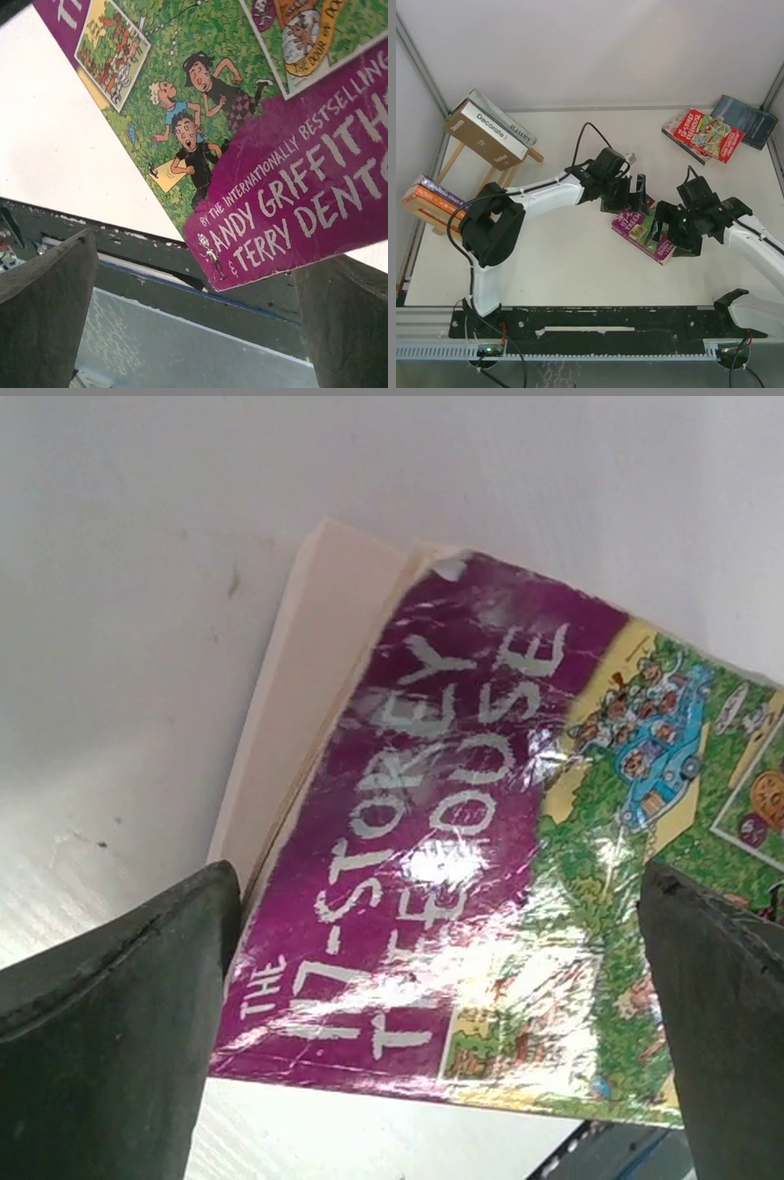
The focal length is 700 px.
From where the picture was taken, the point at (159, 596) is about 6.2 inches away.
Along the camera's viewing axis, the point at (154, 831) is 7.0 inches out.
The depth of the point at (20, 751) is 6.1 inches.
Looking through the camera, the point at (203, 713) is about 6.8 inches away.
Between the point at (203, 713) and the point at (159, 596), the distance is 1.1 inches.
